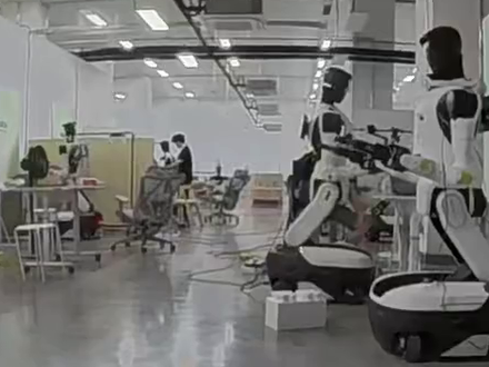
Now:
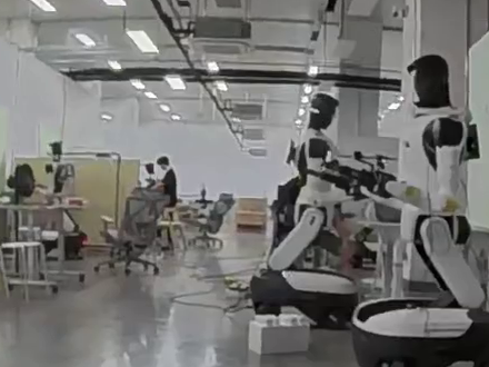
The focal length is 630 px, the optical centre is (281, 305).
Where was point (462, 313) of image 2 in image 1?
[479, 286]
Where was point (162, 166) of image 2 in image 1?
[177, 143]
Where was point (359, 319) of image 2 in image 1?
[376, 294]
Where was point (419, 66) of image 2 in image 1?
[432, 38]
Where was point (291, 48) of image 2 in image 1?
[304, 22]
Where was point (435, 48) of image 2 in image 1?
[448, 19]
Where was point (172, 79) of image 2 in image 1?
[185, 56]
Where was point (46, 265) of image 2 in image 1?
[61, 246]
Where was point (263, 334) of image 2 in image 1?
[280, 310]
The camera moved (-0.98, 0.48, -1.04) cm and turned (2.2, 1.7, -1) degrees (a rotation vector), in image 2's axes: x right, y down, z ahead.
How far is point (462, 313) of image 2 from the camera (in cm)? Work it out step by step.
Same point in image 1: (479, 286)
Lens distortion: too large to triangulate
Depth by eye: about 289.4 cm
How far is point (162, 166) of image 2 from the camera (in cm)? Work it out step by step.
Same point in image 1: (177, 143)
Lens distortion: small
Without the rotation = (177, 143) rotated by (-2.2, -1.7, 1) degrees = (161, 166)
Parallax in x = 161 - 162 = -1 px, too small to triangulate
Depth by eye: about 706.3 cm
